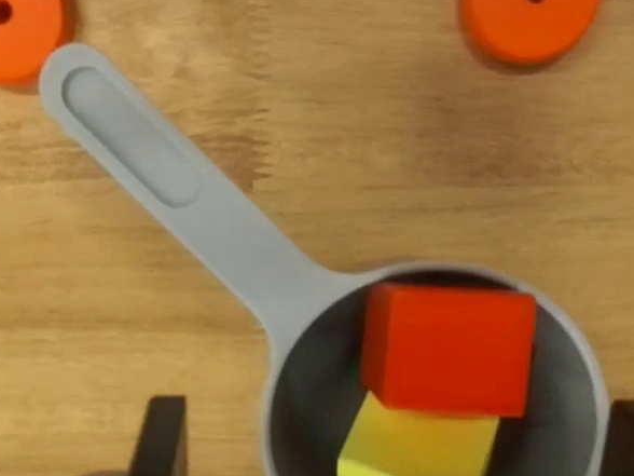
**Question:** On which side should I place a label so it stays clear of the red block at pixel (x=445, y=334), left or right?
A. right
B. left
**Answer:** B.

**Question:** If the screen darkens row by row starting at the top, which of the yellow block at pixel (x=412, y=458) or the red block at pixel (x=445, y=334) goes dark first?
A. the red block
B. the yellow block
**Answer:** A.

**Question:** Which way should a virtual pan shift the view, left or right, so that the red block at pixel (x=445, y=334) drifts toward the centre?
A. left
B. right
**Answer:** B.

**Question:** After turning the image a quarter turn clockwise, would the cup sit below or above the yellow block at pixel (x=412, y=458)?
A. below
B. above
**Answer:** B.

